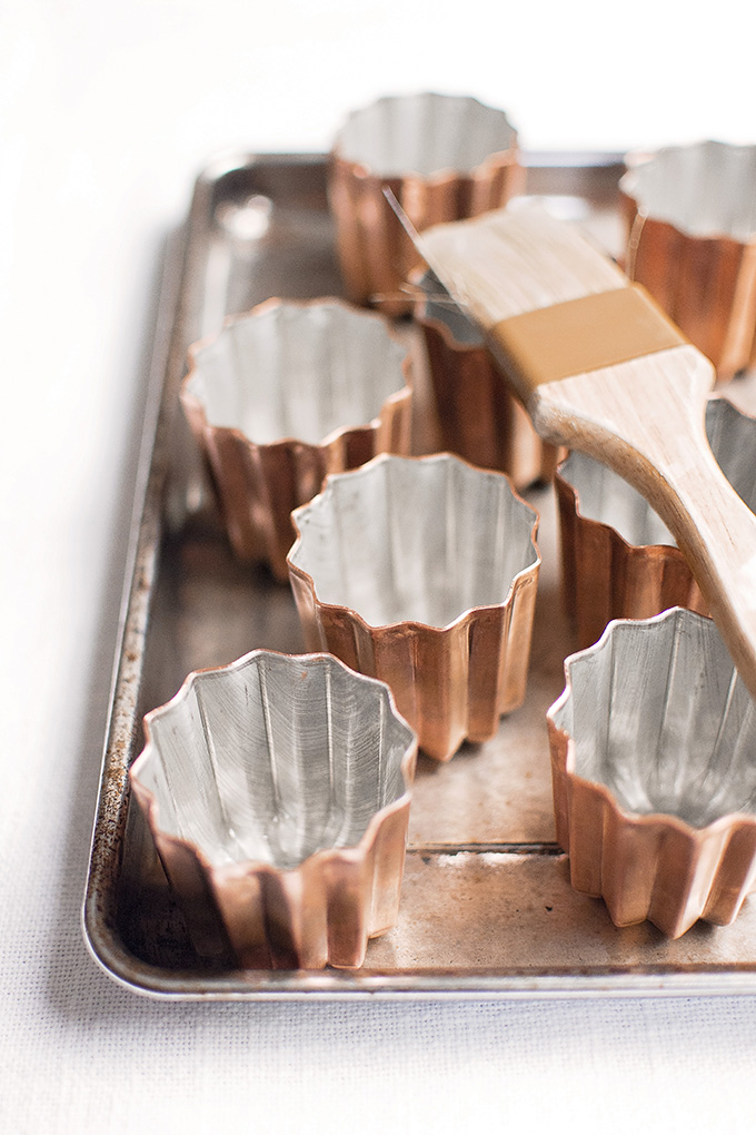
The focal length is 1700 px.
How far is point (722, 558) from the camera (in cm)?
33.0
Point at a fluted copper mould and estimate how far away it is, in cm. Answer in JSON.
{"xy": [280, 807], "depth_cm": 35.3}
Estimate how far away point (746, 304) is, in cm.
42.2
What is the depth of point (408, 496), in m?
0.383
